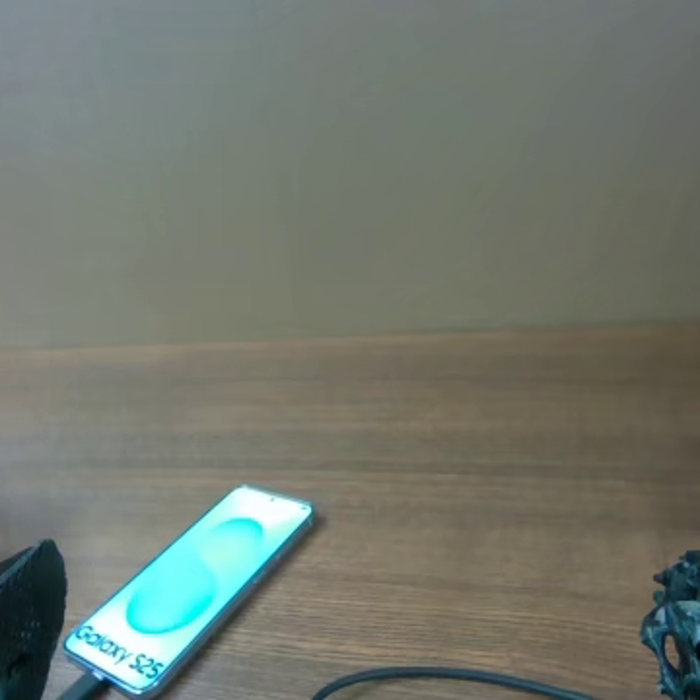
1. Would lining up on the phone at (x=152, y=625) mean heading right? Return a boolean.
False
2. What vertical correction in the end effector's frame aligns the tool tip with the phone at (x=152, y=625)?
0.195 m down
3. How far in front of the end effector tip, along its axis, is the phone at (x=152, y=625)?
0.164 m
